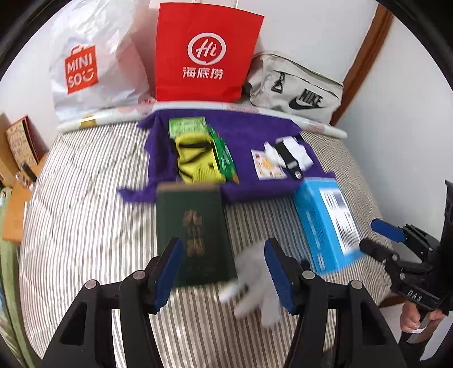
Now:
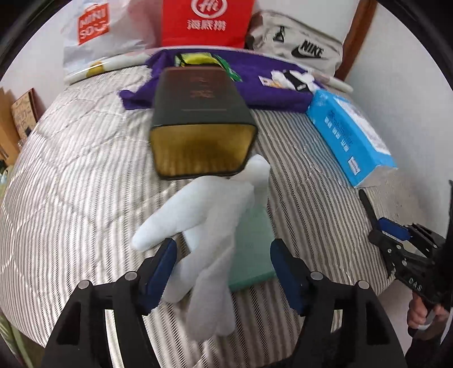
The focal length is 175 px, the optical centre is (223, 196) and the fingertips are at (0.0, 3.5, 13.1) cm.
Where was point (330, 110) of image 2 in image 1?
[312, 208]
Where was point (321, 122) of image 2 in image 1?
[303, 213]
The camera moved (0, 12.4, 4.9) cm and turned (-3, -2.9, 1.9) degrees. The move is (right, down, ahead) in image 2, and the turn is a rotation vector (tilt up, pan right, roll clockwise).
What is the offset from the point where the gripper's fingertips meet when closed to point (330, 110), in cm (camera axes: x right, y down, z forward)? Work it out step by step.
Match in image 1: (312, 208)
Lens distortion: too large to triangulate
Depth by eye ≈ 19.3 cm
Right of the camera ≈ 15.3 cm
Down from the camera ≈ -12.3 cm
From the fingertips = (right, down, depth) − fingertips = (15.3, -12.3, 19.3) − (0.0, 3.5, 13.1) = (15.3, -15.8, 6.2) cm
Between the fingers? no
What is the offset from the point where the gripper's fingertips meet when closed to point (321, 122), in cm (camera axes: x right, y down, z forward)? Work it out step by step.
Match in image 1: (303, 213)
Lens distortion: too large to triangulate
Depth by eye ≈ 22.0 cm
Right of the camera ≈ 15.1 cm
Down from the camera ≈ -11.4 cm
From the fingertips = (right, down, depth) − fingertips = (15.1, -11.4, 22.0) − (0.0, 3.5, 13.1) = (15.1, -14.9, 8.9) cm
Between the fingers? no
